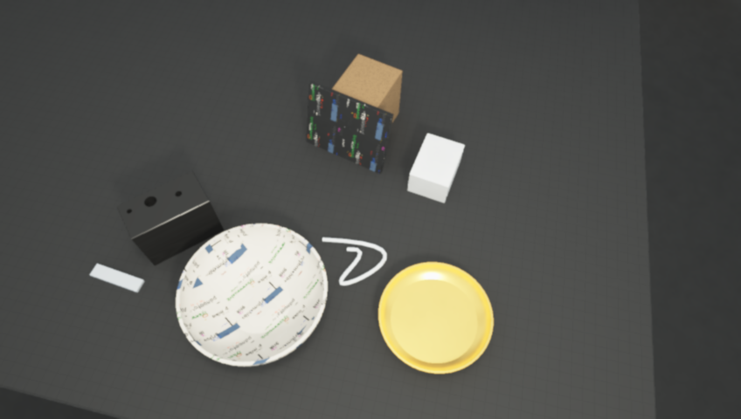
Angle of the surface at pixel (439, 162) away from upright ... 90°
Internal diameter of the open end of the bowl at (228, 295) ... 6.7 inches
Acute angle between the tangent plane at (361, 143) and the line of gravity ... 15°
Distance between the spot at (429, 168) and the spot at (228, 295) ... 12.4 inches
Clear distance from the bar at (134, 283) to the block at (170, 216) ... 0.9 inches
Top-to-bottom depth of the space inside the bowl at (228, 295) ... 1.8 inches
